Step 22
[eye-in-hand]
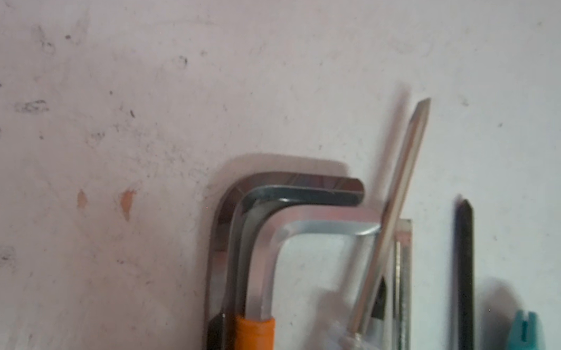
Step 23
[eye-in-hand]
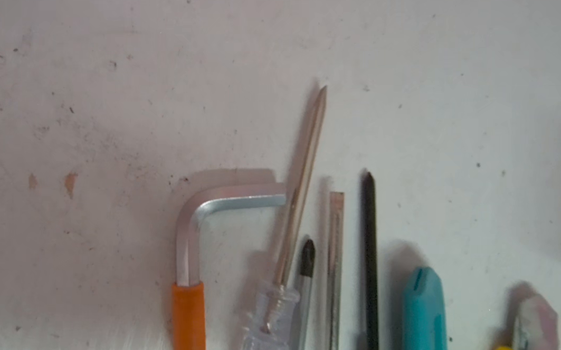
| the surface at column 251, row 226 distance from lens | 13.4 cm |
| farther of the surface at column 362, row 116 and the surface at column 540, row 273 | the surface at column 540, row 273 |
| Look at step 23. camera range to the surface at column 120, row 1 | 11.6 cm |
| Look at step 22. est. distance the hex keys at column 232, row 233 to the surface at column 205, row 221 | 0.9 cm |
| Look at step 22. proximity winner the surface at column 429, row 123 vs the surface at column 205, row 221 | the surface at column 205, row 221 |
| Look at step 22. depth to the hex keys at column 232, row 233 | 10.2 cm |
